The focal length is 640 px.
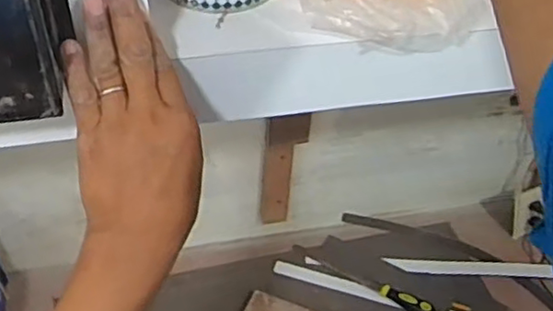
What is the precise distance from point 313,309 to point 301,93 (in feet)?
2.48

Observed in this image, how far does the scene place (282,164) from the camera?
3.850ft

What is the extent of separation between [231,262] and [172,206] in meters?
0.87

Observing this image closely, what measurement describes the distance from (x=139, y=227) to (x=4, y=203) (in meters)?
0.83

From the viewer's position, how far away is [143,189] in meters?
0.42

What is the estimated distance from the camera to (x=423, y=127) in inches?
48.15

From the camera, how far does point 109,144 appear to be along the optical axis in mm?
420

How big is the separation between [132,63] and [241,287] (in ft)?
2.90

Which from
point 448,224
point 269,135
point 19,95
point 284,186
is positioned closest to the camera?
point 19,95

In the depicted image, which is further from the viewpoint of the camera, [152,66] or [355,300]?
[355,300]

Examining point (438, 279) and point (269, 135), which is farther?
point (438, 279)

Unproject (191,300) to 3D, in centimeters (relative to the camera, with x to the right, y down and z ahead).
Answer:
(-16.4, 28.0, 122.0)

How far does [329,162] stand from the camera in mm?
1243

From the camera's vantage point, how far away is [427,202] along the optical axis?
131.0cm

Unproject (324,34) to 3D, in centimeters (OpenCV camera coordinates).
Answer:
(3.8, -9.6, 51.0)

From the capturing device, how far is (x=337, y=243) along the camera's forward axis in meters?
1.30

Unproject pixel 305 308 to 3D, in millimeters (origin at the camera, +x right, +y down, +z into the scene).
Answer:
(54, 289, 1198)

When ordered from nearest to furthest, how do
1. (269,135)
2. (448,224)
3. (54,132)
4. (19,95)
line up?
(19,95), (54,132), (269,135), (448,224)

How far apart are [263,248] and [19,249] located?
47.4cm

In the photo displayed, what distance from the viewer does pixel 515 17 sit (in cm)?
31.6

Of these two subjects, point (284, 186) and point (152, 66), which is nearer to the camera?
point (152, 66)

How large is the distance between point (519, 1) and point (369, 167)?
0.97 meters

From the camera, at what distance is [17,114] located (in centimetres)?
41.5
